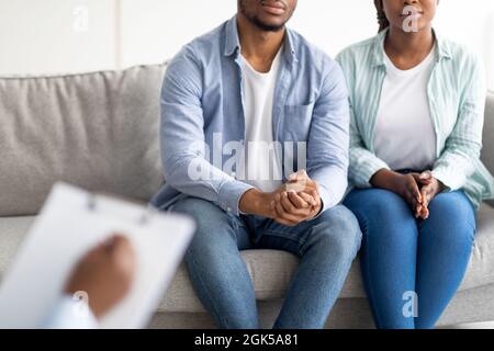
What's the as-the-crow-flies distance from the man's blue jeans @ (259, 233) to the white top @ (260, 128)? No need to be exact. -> around 0.3 m
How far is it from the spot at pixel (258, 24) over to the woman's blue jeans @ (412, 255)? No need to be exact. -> around 0.7 m
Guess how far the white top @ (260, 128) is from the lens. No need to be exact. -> around 3.2 m
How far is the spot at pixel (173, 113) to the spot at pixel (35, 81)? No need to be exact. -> around 0.6 m
